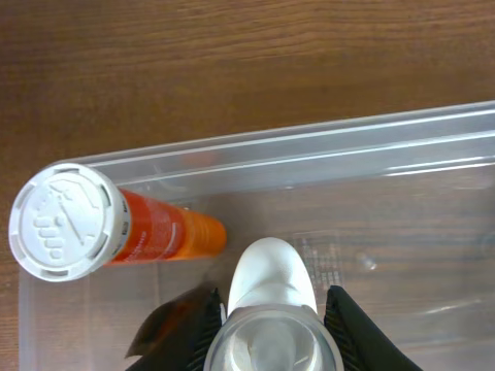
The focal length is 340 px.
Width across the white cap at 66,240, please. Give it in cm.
Approx. 3.5 cm.
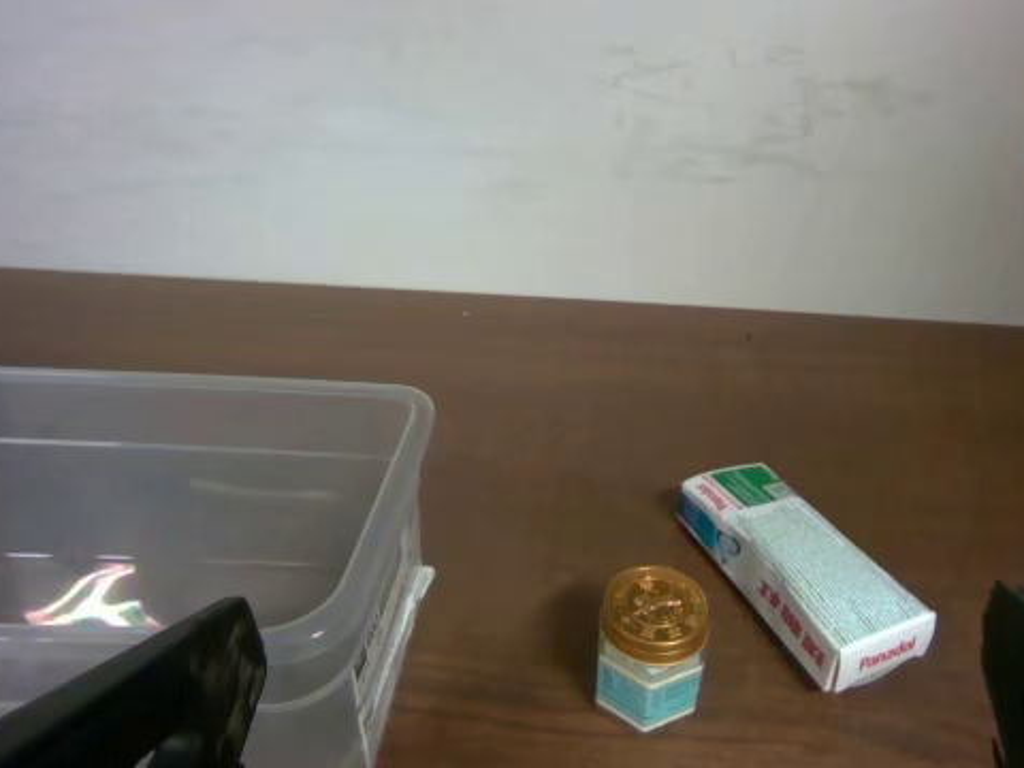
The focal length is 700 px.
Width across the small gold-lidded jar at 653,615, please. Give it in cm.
Approx. 3.7 cm.
